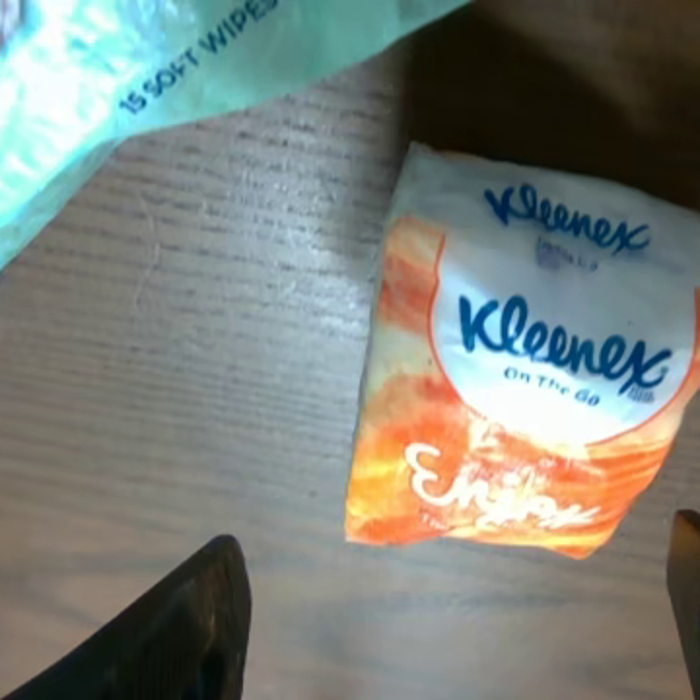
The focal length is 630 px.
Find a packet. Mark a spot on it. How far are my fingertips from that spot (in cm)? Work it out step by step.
Where the fingertips would meet: at (438, 579), depth ≈ 9.5 cm
Packet: at (568, 300), depth ≈ 8.2 cm
Ahead = object depth - fingertip depth = 8.2 - 9.5 = -1.3 cm
Right of the fingertips ≈ 1.7 cm
Down from the fingertips ≈ -4.1 cm
Straight-line distance = √(ahead² + right² + down²) = √((-1.3)² + 1.7² + (-4.1)²) = 4.6 cm
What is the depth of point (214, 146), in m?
0.11
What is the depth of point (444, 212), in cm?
8.3
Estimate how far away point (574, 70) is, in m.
0.10
